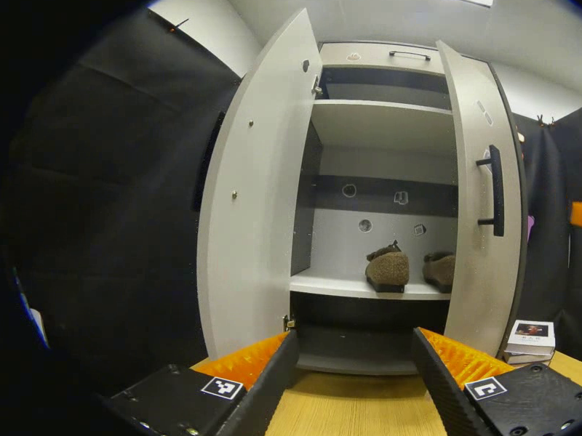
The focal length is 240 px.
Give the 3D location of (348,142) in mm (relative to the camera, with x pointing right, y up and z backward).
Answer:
(167, 268, -675)

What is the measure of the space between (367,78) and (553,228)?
108.5cm

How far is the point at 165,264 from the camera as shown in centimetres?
83.9

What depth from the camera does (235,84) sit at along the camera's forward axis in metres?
1.16

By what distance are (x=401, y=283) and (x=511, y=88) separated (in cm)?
144.5

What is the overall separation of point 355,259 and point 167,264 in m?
0.74

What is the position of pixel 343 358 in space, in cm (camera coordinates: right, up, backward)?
(10.1, -37.8, -44.8)

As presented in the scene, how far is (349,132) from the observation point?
60.9 cm

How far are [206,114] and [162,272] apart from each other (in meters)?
0.83

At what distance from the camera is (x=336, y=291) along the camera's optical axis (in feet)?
1.35

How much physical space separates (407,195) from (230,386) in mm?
709

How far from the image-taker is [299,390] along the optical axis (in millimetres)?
431

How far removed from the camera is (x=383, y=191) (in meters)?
0.67

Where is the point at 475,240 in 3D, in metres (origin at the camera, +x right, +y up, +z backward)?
(0.258, -0.034, -0.253)

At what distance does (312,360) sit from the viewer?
449mm

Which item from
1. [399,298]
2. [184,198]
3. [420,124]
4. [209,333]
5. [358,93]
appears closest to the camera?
[209,333]

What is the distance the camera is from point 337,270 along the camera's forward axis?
680 millimetres

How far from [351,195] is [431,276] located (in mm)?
372

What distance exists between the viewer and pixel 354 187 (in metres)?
0.69

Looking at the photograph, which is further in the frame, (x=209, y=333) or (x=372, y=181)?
(x=372, y=181)

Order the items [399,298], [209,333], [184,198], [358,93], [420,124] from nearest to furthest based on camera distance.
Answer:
[209,333]
[399,298]
[420,124]
[358,93]
[184,198]

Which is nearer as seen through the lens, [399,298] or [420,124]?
[399,298]
